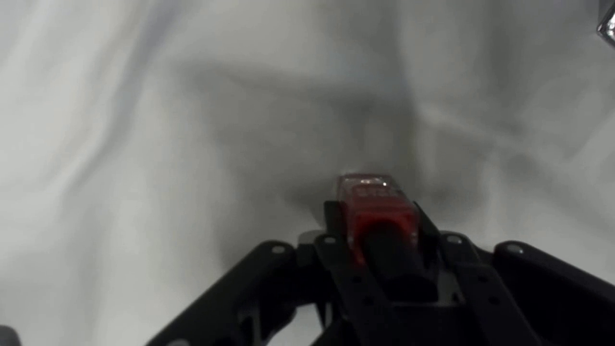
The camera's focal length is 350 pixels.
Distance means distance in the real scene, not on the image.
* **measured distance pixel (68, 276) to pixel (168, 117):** 100 mm.
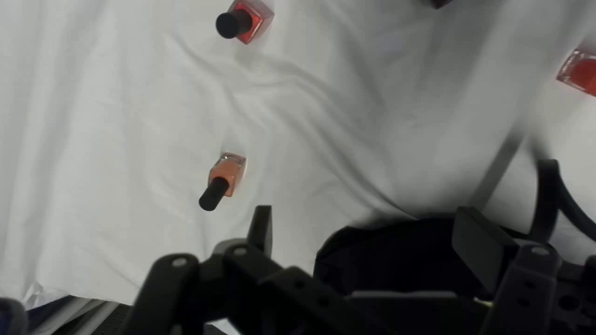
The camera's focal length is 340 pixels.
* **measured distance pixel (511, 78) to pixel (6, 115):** 524 mm.
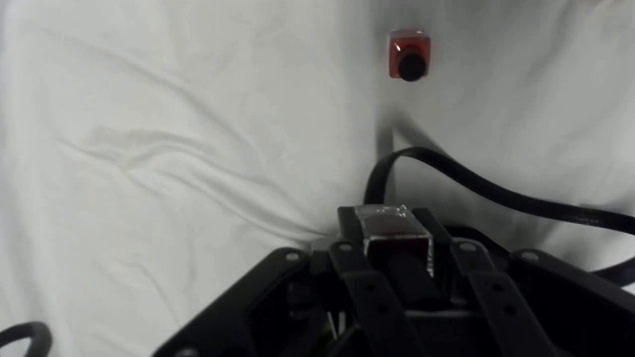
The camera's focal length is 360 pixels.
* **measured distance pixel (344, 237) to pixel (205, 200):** 289 mm.
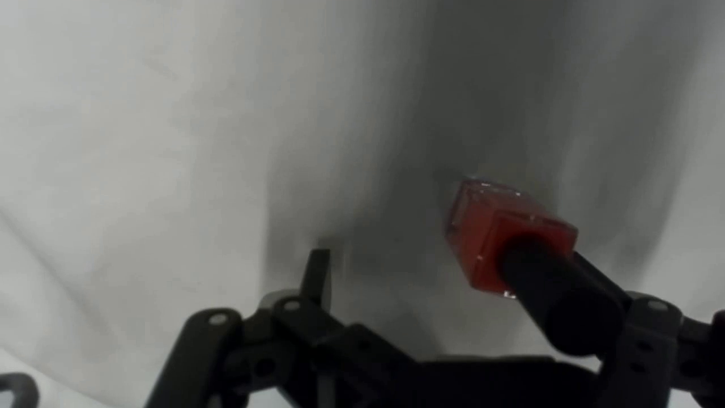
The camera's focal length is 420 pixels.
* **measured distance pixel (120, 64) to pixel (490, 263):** 147 mm.
